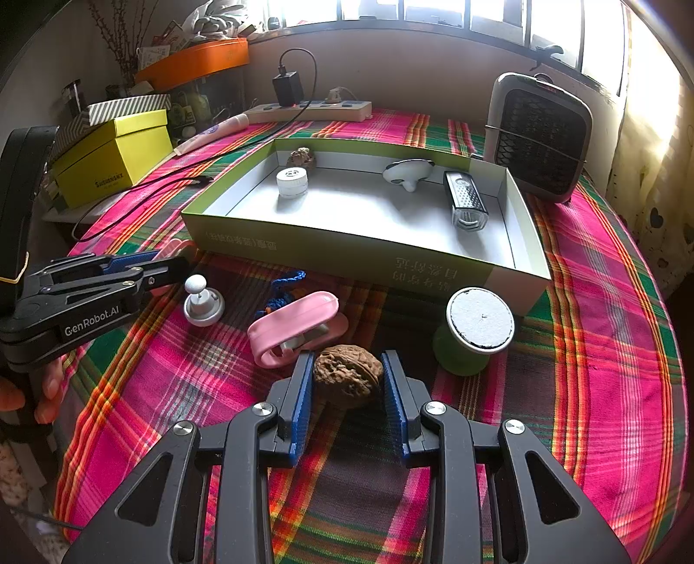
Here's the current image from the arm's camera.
distance camera to the brown wrinkled walnut at pixel column 348, row 375 (cm): 10
grip width for the brown wrinkled walnut at pixel column 348, row 375 (cm): 3
the shallow box at pixel column 358, row 226 distance from viewpoint (cm): 19
